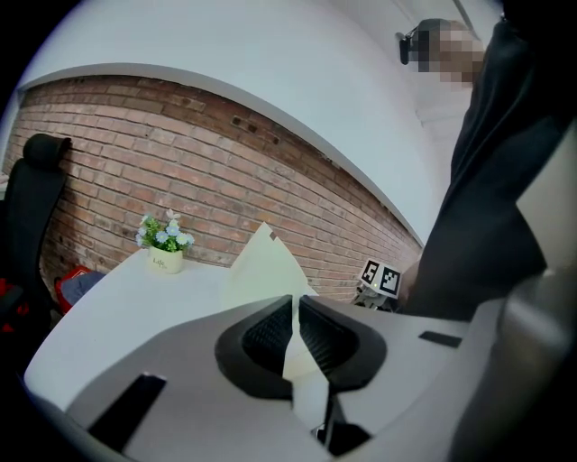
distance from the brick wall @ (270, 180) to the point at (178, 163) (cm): 40
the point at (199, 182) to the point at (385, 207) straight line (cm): 136
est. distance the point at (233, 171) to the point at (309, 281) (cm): 75
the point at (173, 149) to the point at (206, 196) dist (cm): 24
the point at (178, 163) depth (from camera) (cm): 41
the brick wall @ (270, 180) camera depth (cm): 60
